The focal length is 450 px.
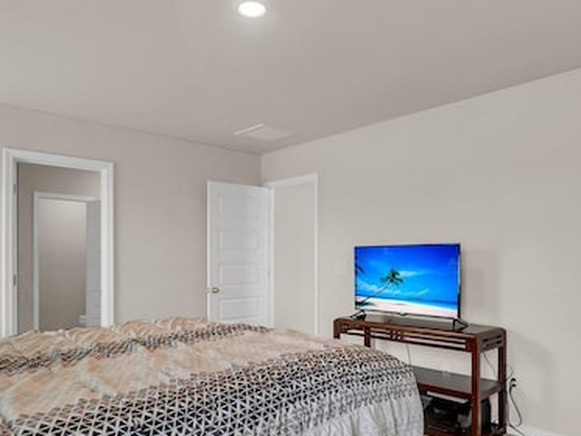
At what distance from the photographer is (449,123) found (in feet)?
12.7

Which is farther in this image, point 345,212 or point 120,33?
point 345,212

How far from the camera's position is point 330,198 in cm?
480

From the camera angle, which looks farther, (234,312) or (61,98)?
(234,312)

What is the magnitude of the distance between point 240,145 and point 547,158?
3127mm

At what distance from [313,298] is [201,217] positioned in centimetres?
155

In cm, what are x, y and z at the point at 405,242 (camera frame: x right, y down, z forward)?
(104, 23, 408)

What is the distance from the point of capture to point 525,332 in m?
3.28

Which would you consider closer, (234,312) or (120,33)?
(120,33)

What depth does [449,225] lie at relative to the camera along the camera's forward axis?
381 cm

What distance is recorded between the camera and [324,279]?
4.80 metres

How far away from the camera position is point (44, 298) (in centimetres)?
607

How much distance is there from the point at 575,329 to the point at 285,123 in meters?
2.93

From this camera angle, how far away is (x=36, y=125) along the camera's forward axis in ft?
13.1

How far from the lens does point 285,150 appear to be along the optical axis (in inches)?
213

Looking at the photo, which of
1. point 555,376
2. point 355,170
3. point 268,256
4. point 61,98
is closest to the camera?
point 555,376

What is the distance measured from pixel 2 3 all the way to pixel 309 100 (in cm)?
213

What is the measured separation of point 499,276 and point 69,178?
5.19 meters

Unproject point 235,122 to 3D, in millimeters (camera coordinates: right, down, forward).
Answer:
(-513, -886, 4345)

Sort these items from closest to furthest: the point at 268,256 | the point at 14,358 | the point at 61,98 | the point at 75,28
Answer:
the point at 14,358 → the point at 75,28 → the point at 61,98 → the point at 268,256

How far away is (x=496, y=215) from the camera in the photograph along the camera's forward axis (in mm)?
3535

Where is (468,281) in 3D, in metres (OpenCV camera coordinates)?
(1.44, 0.52, 3.63)

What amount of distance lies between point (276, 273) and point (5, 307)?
2.91m
